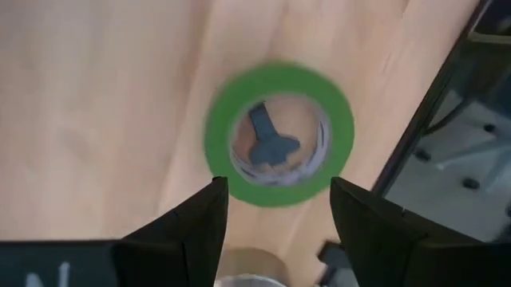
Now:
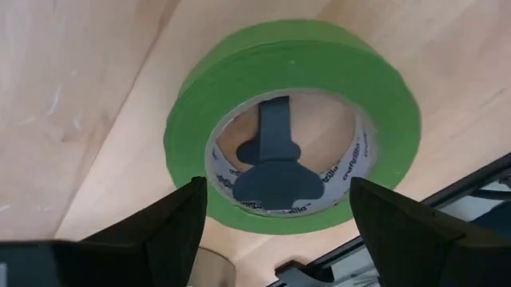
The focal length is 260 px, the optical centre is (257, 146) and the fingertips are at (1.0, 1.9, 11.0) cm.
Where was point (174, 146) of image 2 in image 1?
[211, 156]
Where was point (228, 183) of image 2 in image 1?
[251, 175]
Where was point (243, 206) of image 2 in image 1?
[266, 188]
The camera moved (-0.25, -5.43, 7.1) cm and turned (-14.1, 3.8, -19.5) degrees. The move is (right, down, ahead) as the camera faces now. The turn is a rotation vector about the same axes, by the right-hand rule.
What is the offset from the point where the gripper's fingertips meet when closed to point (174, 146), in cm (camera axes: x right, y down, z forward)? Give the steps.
Match in image 1: (211, 156)
Lens distortion: small
Without the rotation = (211, 156) rotated by (14.1, -3.8, 19.5) degrees = (202, 72)
Parallax in y = 72 - 146 = -74 px
Pixels from centre = 72 - 146 = -74 px
Depth = (focal length * move down - pixels from centre * move ahead) / parallax = (260 * (-5.43) - (-74) * 7.1) / (-74) = (-1411.8 - (-525.4)) / (-74) = -886.4 / (-74) = 12.0 cm
Right of the camera = (x - centre x) * depth / focal length = (174 - 257) * 12.0 / 260 = -3.8 cm
Down from the camera = (y - centre y) * depth / focal length = (146 - 146) * 12.0 / 260 = 0.0 cm
Offset = (right, down, depth) - fingertips = (-3.8, 0.0, 12.0) - (1.0, 1.9, 11.0) = (-4.8, -1.9, 1.0) cm
Between the fingers? no
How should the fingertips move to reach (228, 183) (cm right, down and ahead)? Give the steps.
Match in image 1: (251, 175)
Lens distortion: small
Without the rotation = (251, 175) rotated by (14.1, -3.8, 19.5) degrees = (235, 105)
Parallax in y = 105 - 183 = -78 px
Pixels from centre = 105 - 146 = -41 px
Depth = (focal length * move down - pixels from centre * move ahead) / parallax = (260 * (-5.43) - (-41) * 7.1) / (-78) = (-1411.8 - (-291.1)) / (-78) = -1120.7 / (-78) = 14.4 cm
Right of the camera = (x - centre x) * depth / focal length = (228 - 257) * 14.4 / 260 = -1.6 cm
Down from the camera = (y - centre y) * depth / focal length = (183 - 146) * 14.4 / 260 = 2.0 cm
Offset = (right, down, depth) - fingertips = (-1.6, 2.0, 14.4) - (1.0, 1.9, 11.0) = (-2.6, 0.1, 3.4) cm
Between the fingers? no
